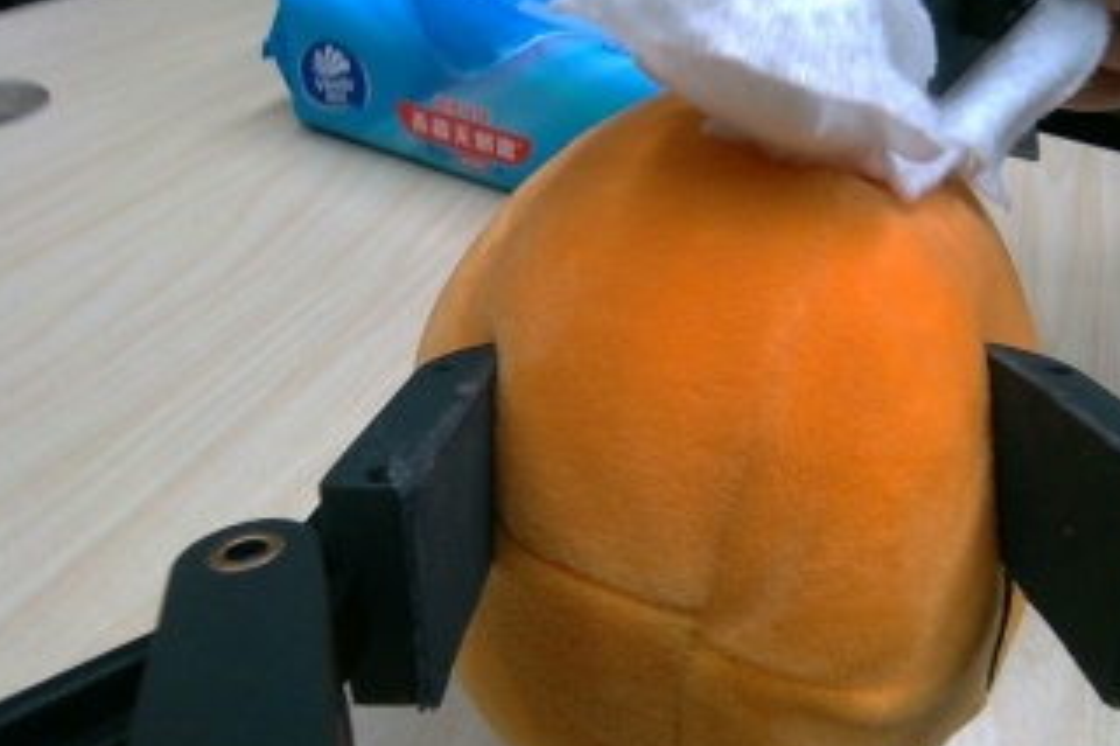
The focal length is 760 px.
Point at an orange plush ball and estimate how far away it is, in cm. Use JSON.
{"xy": [736, 432], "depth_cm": 7.4}
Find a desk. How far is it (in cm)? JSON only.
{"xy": [145, 323], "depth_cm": 23.8}
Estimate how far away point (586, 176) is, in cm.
8.9
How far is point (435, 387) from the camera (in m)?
0.08
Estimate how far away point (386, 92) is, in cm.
30.0
